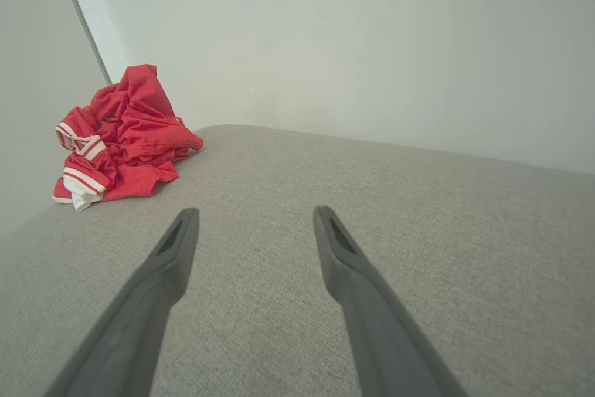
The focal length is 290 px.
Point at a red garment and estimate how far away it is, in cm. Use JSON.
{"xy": [126, 136], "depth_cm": 39.4}
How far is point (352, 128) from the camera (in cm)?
57.5
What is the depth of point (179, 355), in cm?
18.3
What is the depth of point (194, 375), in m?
0.171
